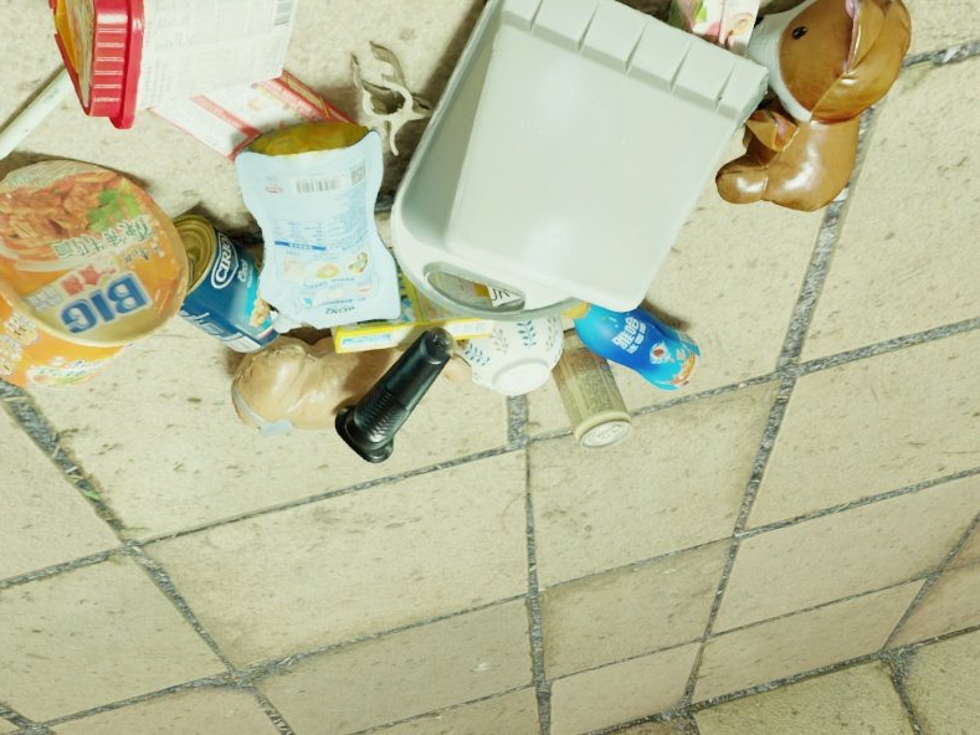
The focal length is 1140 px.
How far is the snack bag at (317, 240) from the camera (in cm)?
86.7
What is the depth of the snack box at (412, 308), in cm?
98.3
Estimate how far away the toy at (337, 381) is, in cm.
107.7
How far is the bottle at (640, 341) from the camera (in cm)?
114.1
